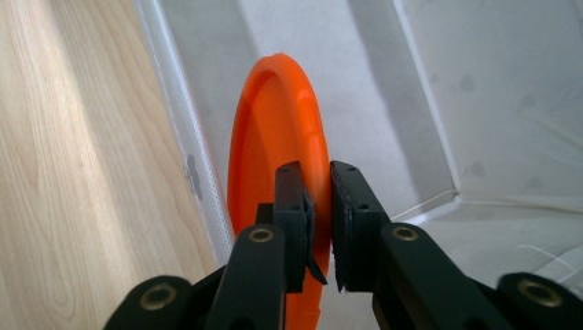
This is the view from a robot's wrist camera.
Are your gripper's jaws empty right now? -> No, there is something held between them.
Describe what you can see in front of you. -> My black gripper is holding a thin, rounded orange object, seen nearly edge-on. Behind it is a whitish-grey container or lining with raised edges and a corner, and on the left is a light surface with a wood grain.
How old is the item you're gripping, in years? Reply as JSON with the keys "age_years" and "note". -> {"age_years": null, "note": "The age of the item can't be told from the photo."}
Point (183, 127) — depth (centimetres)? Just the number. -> 11.0
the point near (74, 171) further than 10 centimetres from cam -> Yes
